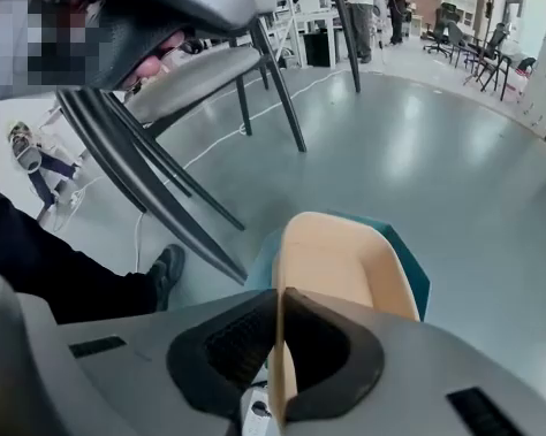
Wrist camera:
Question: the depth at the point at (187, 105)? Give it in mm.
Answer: 313

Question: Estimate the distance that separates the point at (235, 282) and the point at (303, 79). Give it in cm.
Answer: 138.4

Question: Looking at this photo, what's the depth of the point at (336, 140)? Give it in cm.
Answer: 67.6

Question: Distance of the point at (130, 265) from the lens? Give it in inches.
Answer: 25.3

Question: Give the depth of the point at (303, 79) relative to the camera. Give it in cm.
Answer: 105.7

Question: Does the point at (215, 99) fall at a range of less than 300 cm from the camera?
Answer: Yes

